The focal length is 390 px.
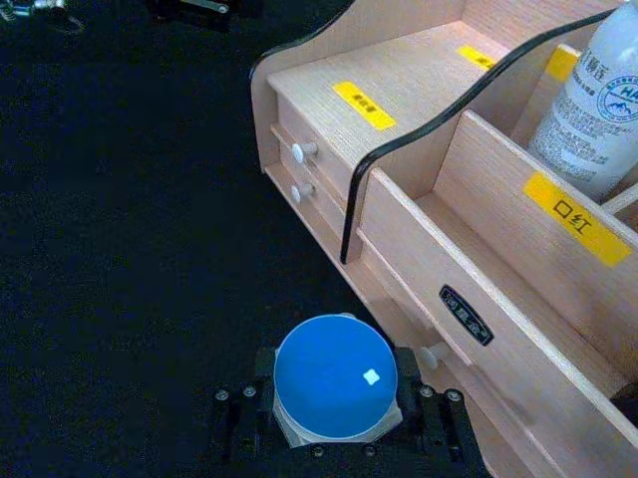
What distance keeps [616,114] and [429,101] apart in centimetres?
10.7

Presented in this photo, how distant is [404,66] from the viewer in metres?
0.26

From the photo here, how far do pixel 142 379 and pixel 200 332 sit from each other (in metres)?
0.04

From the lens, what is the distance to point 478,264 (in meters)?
0.22

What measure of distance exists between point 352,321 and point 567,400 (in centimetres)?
8.3

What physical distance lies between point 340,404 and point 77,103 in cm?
36.4

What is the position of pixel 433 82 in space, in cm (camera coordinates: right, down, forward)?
(7.6, -10.2, 25.4)

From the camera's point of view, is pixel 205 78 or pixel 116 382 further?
pixel 205 78

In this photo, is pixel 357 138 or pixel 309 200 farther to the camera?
pixel 309 200

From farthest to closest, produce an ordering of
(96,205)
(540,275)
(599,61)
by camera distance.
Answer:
(96,205), (540,275), (599,61)

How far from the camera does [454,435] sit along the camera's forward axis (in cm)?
12.3

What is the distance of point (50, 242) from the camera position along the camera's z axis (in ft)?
0.87

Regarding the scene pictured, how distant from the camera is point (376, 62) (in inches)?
10.48

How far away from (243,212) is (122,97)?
189 mm

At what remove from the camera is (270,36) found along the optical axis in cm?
45.0

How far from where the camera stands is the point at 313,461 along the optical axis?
101mm

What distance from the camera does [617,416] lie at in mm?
128

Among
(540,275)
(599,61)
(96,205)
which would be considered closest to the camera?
(599,61)

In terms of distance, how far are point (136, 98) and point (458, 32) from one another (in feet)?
0.94

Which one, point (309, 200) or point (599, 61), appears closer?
point (599, 61)

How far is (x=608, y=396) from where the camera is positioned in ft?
0.58

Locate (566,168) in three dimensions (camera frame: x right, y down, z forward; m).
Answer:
(0.115, -0.032, 0.178)

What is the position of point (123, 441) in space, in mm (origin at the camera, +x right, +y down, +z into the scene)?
(-98, 103, 197)
